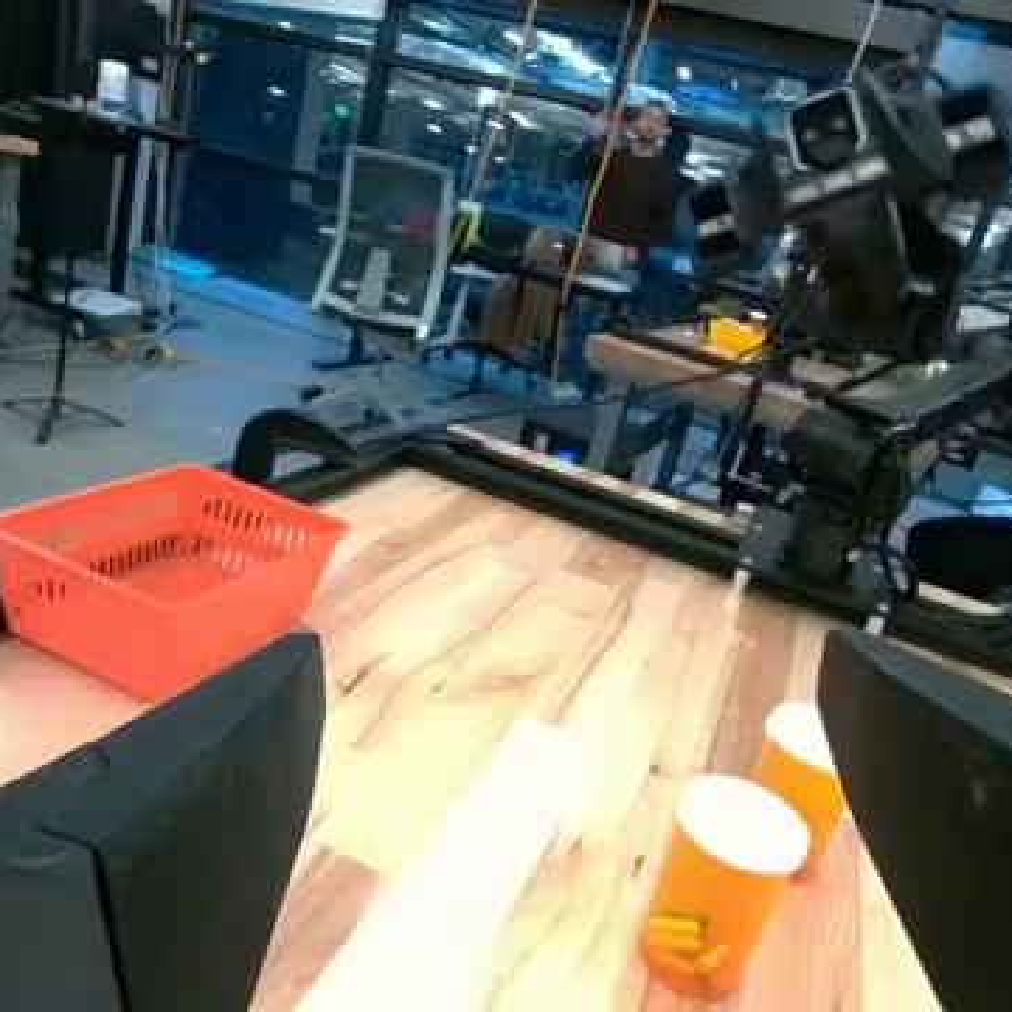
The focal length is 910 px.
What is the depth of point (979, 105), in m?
0.52
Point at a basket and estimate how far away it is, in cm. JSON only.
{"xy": [158, 566], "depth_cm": 50.2}
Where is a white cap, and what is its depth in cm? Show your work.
Location: (737, 819)
Edge pixels: (685, 796), (805, 856)
Apparent span = sqrt((805 - 685)^2 + (856 - 796)^2) = 134 px
Real span: about 4.4 cm
Depth = focal length * real span / apparent span = 910 * 4.4 / 134 = 29.9 cm
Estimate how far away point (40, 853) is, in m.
0.06
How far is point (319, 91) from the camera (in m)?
3.84
